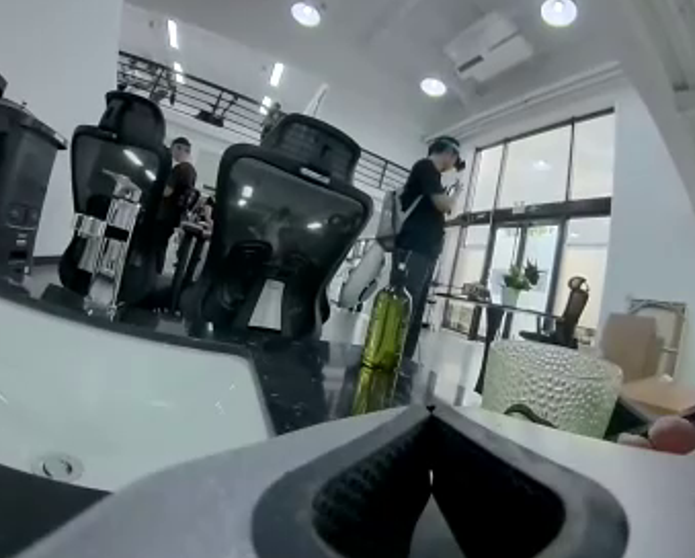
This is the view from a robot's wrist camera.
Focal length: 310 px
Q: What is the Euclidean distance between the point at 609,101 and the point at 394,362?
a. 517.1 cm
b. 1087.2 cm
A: a
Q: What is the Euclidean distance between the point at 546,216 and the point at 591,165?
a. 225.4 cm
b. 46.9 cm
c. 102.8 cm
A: c
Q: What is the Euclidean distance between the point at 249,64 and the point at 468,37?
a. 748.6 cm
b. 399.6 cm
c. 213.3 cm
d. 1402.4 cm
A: b
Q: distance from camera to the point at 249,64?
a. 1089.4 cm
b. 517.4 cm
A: b
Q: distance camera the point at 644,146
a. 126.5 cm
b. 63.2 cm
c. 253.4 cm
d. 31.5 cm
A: c
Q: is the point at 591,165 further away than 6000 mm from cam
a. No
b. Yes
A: a
